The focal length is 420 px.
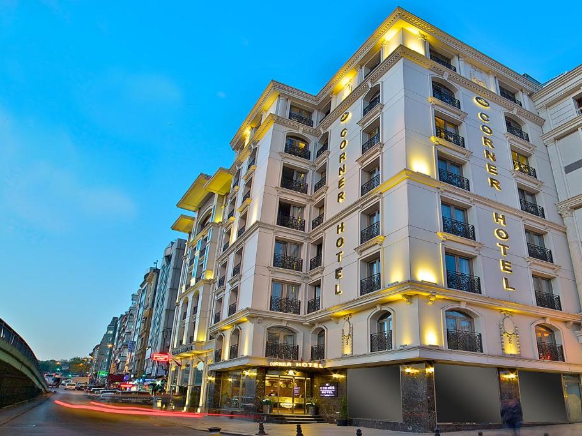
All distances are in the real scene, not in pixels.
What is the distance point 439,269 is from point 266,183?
14608mm

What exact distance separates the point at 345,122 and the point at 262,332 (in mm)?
15837

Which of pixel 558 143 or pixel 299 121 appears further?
pixel 299 121

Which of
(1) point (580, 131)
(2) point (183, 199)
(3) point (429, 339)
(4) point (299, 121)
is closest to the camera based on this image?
(3) point (429, 339)

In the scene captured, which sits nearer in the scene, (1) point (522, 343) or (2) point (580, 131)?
(1) point (522, 343)

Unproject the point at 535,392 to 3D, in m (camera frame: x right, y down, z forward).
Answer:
(12.35, 8.84, 21.31)

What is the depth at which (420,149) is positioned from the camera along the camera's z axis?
23647 mm

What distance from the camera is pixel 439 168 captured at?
24180mm

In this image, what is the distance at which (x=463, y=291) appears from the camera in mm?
20492

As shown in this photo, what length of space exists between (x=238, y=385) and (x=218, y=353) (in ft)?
14.3

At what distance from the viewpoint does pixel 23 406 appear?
98.5 feet

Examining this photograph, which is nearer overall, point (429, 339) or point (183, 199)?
point (429, 339)

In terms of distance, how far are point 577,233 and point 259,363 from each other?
21086 millimetres

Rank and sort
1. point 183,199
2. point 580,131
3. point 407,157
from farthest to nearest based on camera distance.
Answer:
point 183,199 → point 580,131 → point 407,157

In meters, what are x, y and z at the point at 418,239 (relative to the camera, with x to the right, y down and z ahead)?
(6.23, 1.07, 20.68)

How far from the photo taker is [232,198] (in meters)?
38.8

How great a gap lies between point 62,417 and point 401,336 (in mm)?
17837

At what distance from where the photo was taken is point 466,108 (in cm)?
2751

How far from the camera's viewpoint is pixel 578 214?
86.7 feet

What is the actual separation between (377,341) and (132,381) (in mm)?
63115

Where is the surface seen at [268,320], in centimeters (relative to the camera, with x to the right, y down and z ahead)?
(-147, 658, 2695)

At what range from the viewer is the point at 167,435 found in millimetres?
15331

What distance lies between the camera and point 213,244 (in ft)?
137
